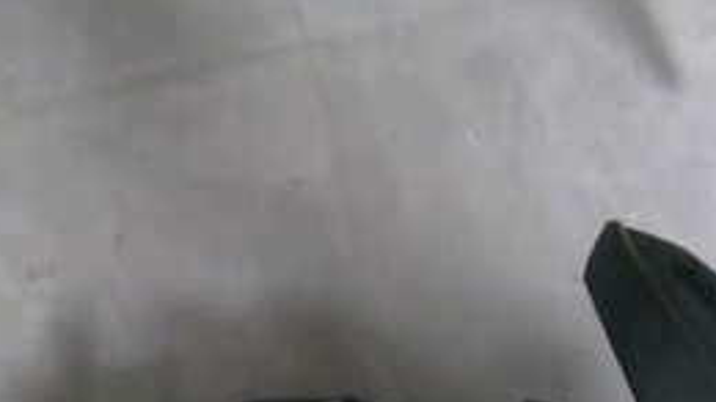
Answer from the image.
Tell me the distance from the viewpoint to the surface at (450, 78). Tell me briefly.
=> Approximately 778 millimeters.
Report the depth value at the surface at (26, 70). Tell me briefly.
=> 674 millimeters or so.
Which is closer to the camera if you compare the surface at (565, 312) and the surface at (23, 243)? Tell me briefly.
=> The surface at (23, 243) is closer.
Say the depth of the surface at (31, 221). Tell me briefly.
=> The depth is 655 millimeters.
If you stretched a string from the surface at (31, 221) straight to the surface at (17, 207), how long would it be? Tell me briefly.
=> It comes to 15 millimeters.
how far away is the surface at (4, 26) from the surface at (23, 243)
Tell me briefly.
=> Estimated: 173 millimeters.
What's the as-the-crow-flies distance from the surface at (450, 78) to the surface at (565, 312)? Tell me briefly.
=> approx 218 millimeters
The surface at (4, 26) is how far from the camera? Tell me briefly.
=> Estimated at 674 millimeters.
